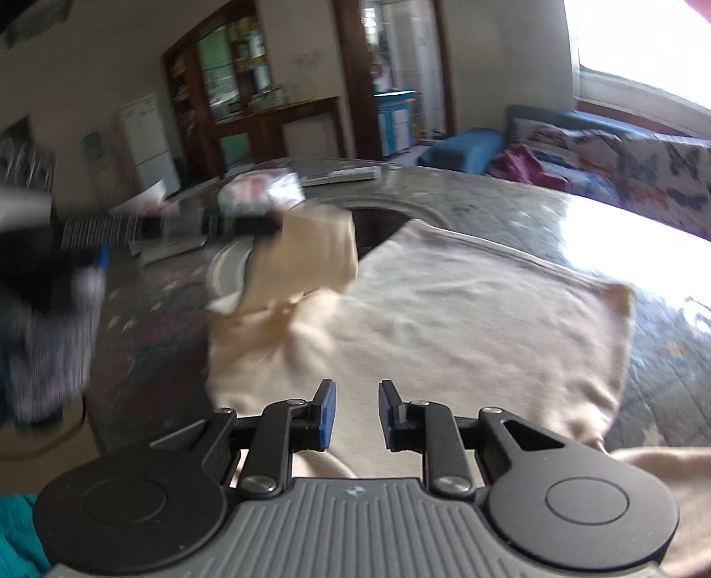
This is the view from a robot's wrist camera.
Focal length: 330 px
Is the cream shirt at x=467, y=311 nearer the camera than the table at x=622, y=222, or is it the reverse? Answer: the cream shirt
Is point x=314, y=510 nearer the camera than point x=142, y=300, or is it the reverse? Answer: point x=314, y=510
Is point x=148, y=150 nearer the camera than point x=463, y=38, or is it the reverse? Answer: point x=463, y=38
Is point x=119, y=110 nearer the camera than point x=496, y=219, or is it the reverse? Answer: point x=496, y=219
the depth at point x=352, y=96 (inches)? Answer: 85.9 inches
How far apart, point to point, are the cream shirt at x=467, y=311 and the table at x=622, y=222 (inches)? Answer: 14.3 inches
